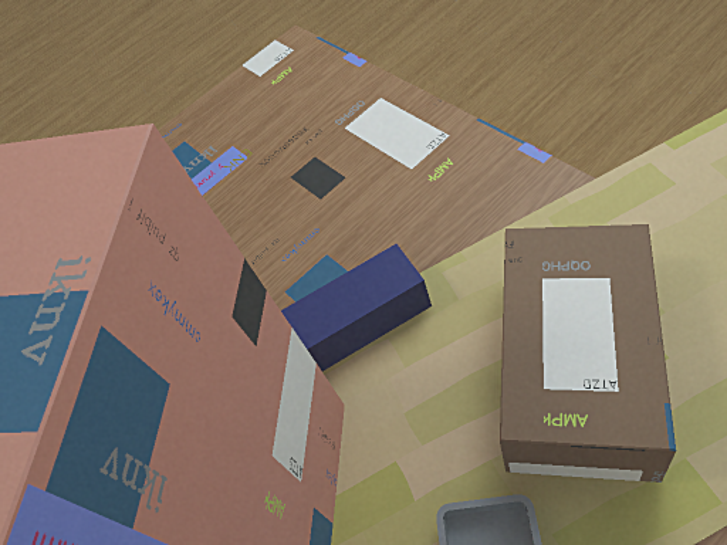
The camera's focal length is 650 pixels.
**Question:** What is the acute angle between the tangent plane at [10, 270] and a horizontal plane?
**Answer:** 0°

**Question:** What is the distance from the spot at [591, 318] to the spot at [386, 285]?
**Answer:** 0.13 meters

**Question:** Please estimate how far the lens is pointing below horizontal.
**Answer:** 53°

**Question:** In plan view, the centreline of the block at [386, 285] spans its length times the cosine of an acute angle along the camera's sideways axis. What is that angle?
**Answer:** 28°

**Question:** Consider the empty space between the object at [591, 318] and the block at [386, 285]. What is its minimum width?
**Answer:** 0.05 meters

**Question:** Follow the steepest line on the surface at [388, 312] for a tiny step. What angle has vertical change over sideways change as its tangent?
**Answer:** 90°

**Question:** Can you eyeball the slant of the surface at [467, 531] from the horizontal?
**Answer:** 0°

